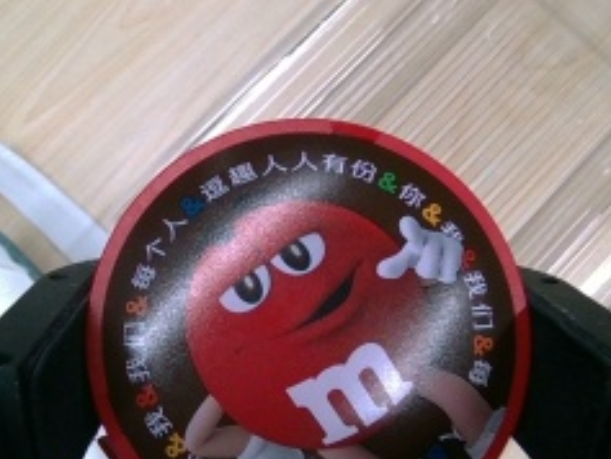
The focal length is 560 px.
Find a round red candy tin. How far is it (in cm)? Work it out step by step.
Location: (308, 331)
Opposite edges: (88, 340), (527, 340)
Apparent span = 527 - 88 = 439 px
True span ~ 6.6 cm
Depth = focal length * true span / apparent span = 560 * 6.6 / 439 = 8.4 cm
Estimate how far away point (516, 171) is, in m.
0.29
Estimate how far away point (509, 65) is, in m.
0.30
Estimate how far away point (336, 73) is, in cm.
29.8
